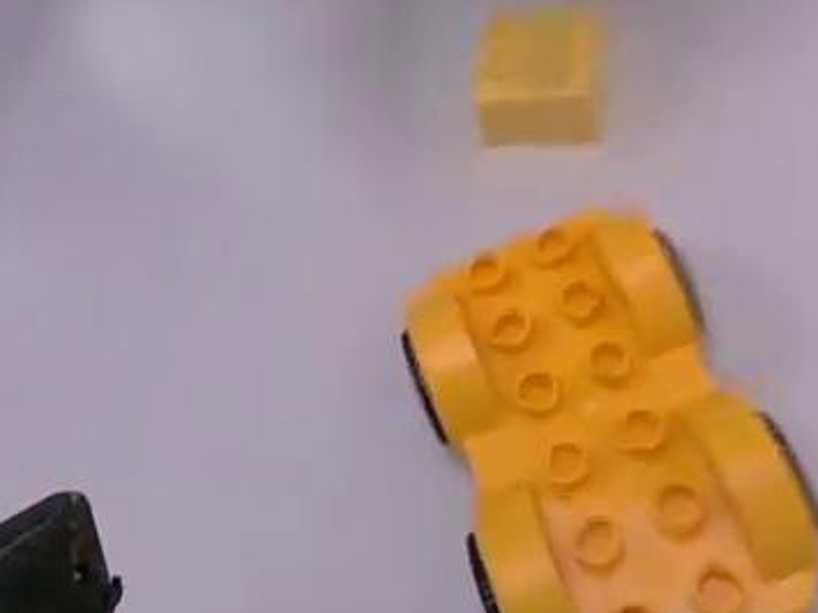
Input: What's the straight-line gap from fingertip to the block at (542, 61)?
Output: 17.0 centimeters
